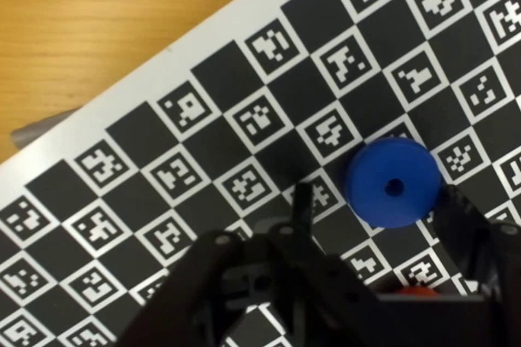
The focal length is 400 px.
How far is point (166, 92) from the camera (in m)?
0.150
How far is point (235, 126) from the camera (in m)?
0.156
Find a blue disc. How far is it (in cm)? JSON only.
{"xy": [392, 178], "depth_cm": 15.7}
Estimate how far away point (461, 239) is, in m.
0.138
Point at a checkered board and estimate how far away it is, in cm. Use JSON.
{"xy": [378, 45], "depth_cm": 15.1}
